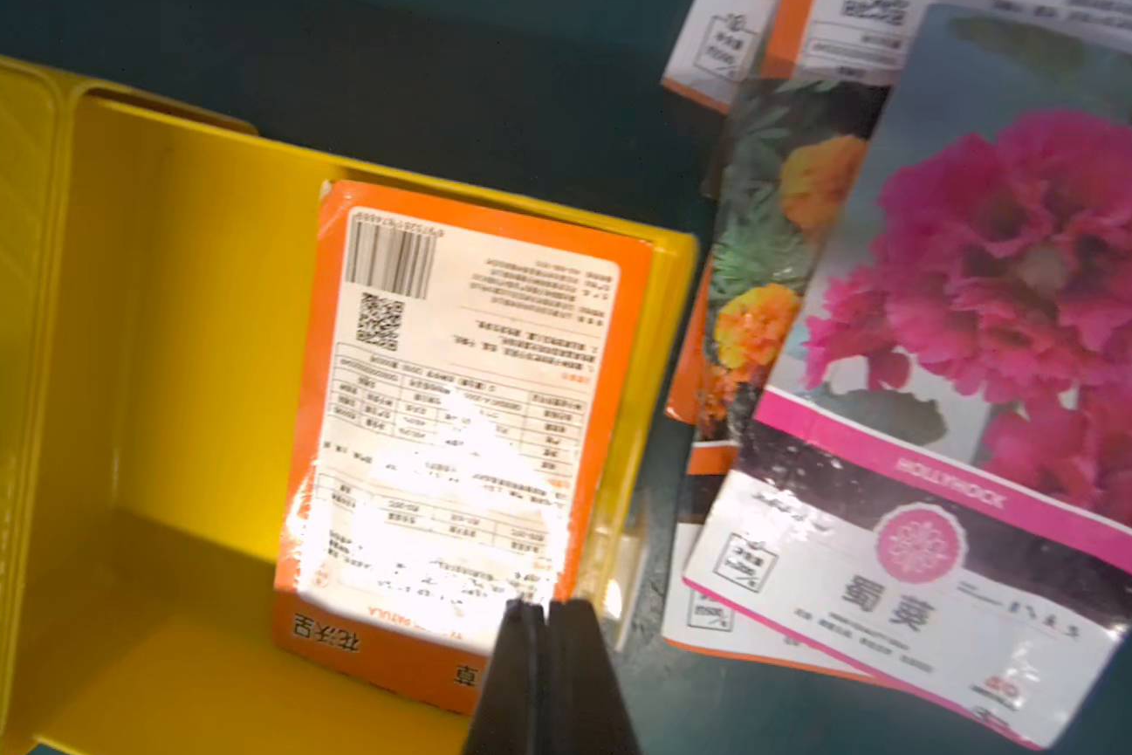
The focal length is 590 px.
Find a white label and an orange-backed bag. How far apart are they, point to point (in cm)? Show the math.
White label: pixel (712, 57), depth ≈ 18.5 cm
Orange-backed bag: pixel (474, 319), depth ≈ 19.6 cm
Gap in the image plane ≈ 10.8 cm
Depth gap = 19.6 − 18.5 = 1.1 cm
Straight-line distance = √(gap in the image plane² + depth gap²) = √(10.8² + 1.1²) = 10.9 cm
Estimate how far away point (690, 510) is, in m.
0.197
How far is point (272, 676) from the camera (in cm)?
21.9
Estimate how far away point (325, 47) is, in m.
0.211
